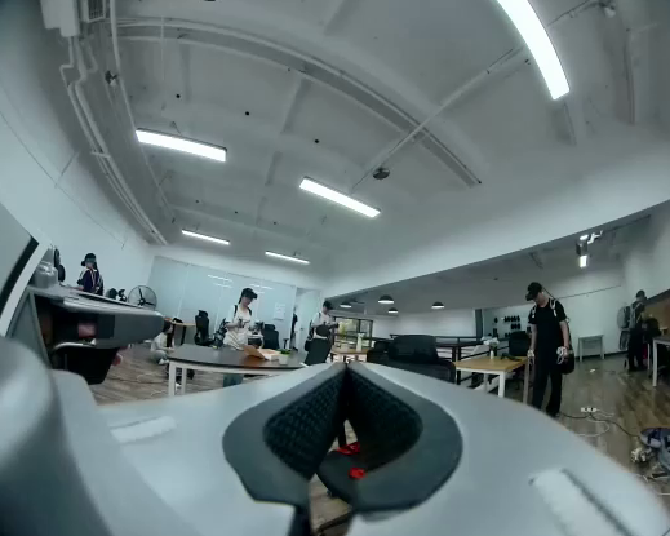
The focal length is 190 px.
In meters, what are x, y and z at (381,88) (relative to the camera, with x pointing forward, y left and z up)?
(1.522, -0.445, 1.824)

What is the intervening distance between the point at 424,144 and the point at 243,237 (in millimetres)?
5362

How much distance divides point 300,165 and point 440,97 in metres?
2.338

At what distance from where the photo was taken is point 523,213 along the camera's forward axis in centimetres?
185.3

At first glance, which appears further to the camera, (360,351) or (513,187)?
(360,351)

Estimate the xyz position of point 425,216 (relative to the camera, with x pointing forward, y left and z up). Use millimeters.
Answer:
(3442, -1725, 994)

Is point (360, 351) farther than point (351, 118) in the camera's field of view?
Yes

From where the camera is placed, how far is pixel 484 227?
7.715 ft

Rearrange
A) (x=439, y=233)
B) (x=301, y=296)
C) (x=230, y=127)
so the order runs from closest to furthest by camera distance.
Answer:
1. (x=230, y=127)
2. (x=439, y=233)
3. (x=301, y=296)

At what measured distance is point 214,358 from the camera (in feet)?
4.995

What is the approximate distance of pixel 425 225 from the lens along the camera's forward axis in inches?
133.92

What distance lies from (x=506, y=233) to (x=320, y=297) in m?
5.588

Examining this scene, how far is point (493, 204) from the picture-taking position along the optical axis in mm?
2252

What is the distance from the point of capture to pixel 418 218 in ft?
11.751

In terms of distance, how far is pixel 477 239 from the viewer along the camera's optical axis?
8.029 ft

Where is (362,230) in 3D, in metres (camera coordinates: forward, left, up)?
(5.086, -0.716, 0.998)

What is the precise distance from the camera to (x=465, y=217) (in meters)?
2.671

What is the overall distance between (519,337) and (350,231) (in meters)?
4.932

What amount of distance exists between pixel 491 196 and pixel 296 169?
319.6cm

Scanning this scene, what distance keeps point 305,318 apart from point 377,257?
10.502ft

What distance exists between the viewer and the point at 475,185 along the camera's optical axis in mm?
2550

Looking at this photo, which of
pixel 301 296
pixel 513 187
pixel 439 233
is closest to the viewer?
pixel 513 187

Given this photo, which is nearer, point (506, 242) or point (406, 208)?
point (506, 242)
